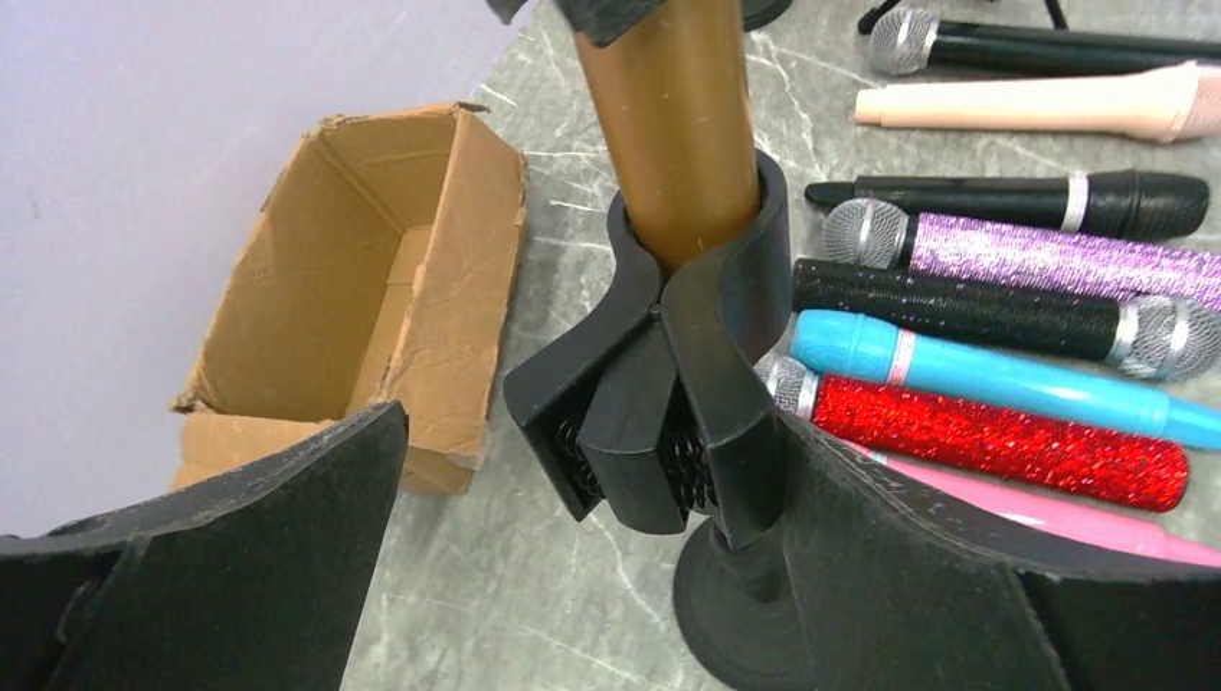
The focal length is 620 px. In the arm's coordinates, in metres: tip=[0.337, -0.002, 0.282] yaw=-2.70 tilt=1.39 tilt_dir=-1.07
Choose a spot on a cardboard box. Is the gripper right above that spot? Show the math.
Cardboard box: pixel (357, 320)
Where the gripper would land: (583, 422)
Gap right in the image: about -0.295 m
Gap up in the image: about 0.211 m
Image right, in the arm's axes = (cos(yaw), sin(yaw)) = (cos(-2.70), sin(-2.70)) = (-0.904, -0.427)
Image up, in the arm's axes = (-sin(yaw), cos(yaw)) = (0.427, -0.904)
Move = gap right * image right + gap up * image up = -0.295 * (-0.904, -0.427) + 0.211 * (0.427, -0.904) = (0.357, -0.065) m
Target = tip + move = (0.337, -0.002) + (0.357, -0.065) = (0.694, -0.067) m
Distance to move = sqrt(0.357^2 + (-0.065)^2) = 0.363 m
Lined up (within 0.02 m)? 0.363 >= 0.02, so no
